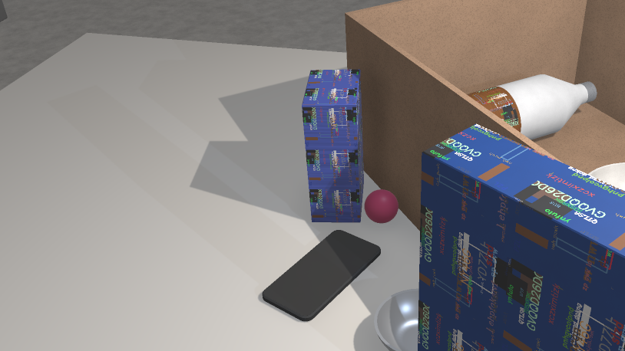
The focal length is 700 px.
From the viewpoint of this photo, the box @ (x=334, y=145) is 83.6 centimetres away.
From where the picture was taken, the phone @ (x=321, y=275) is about 80.6 centimetres away.
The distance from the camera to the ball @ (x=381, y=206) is 86.6 centimetres.
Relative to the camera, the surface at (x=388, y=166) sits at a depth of 91.2 centimetres.
